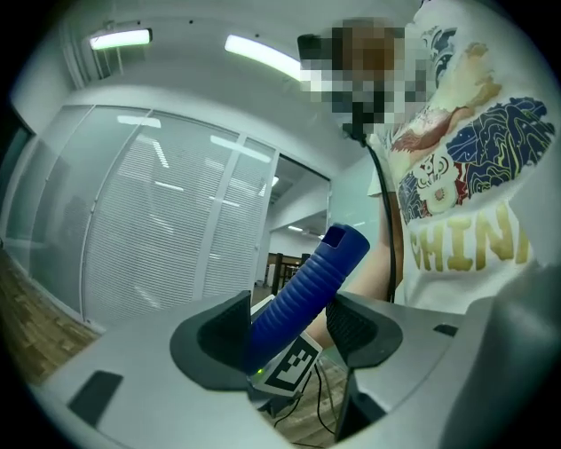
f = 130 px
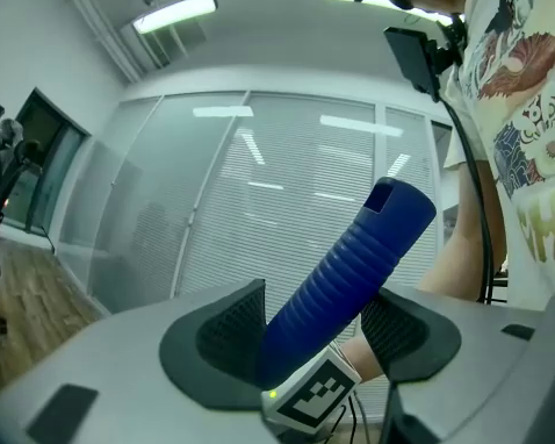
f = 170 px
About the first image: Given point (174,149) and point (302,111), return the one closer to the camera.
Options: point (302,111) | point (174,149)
point (174,149)
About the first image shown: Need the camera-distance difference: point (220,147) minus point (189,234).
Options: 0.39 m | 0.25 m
0.25 m
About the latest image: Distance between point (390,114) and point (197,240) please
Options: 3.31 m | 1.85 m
1.85 m
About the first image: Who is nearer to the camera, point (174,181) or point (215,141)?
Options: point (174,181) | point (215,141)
point (174,181)
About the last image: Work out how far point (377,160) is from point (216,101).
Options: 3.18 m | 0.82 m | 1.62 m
1.62 m
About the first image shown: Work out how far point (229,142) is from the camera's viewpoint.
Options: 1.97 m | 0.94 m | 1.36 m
1.36 m
